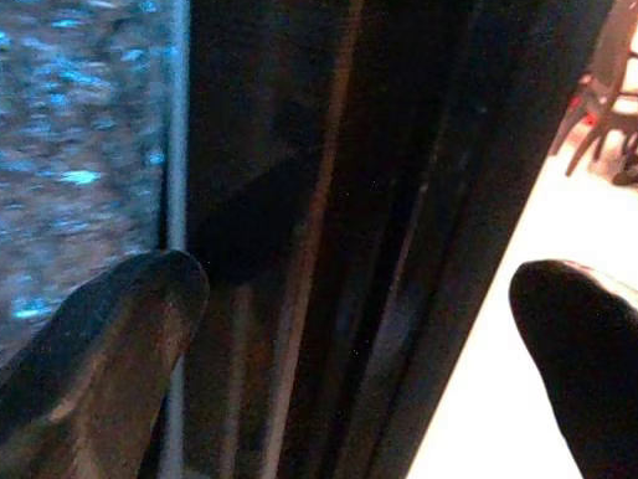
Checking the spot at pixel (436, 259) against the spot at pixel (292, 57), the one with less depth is the spot at pixel (292, 57).
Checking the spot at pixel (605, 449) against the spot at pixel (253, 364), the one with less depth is the spot at pixel (605, 449).
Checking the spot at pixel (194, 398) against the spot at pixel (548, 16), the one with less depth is the spot at pixel (548, 16).
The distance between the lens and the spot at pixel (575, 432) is 0.081 m.
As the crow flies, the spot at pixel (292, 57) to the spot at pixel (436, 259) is 0.049 m.
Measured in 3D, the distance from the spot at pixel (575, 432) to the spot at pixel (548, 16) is 0.065 m.
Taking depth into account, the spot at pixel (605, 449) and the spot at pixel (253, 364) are 0.072 m apart.
